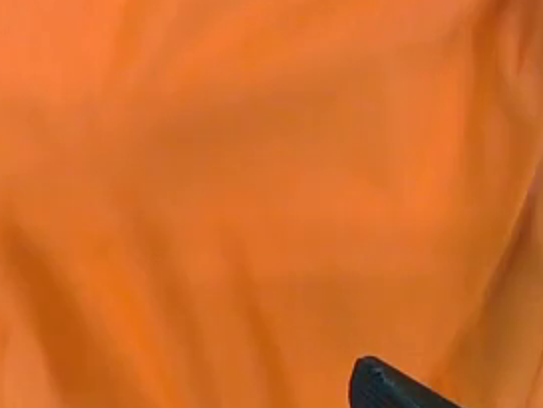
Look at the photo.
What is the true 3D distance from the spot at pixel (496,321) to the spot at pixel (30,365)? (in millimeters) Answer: 159
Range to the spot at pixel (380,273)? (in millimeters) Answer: 258
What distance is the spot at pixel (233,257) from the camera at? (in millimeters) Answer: 261
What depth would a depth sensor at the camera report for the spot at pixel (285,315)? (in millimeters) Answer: 262
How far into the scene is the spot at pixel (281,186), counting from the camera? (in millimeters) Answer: 257
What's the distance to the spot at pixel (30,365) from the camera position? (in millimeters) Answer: 272
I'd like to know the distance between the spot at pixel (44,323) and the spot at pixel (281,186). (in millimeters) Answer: 97
